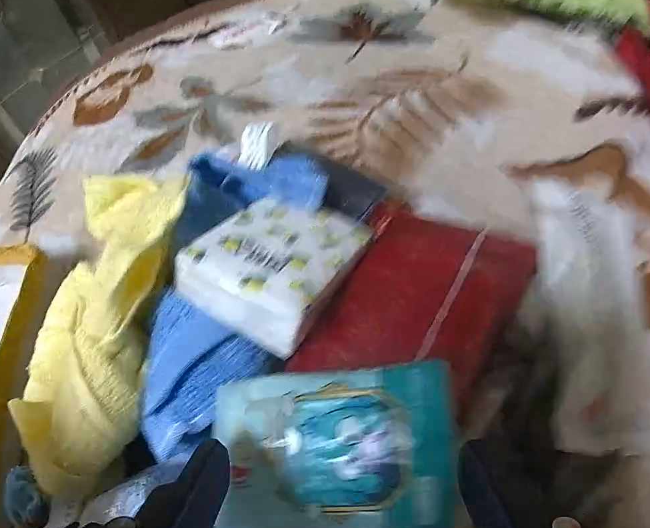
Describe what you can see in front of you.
A cluster of items sits on a surface covered with beige fabric printed with brown and grey leaves. There is a yellow cloth item, a blue cloth, a white packet with a yellow and green pattern, a red flat item and a teal packet with a picture on it. Part of a tiled floor shows in the upper left corner.
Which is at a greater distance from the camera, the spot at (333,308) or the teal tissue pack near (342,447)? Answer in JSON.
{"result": "spot at (333,308)"}
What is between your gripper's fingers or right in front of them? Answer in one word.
Packet
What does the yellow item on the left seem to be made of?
It seems to be made of a soft, fuzzy fabric like terry cloth.
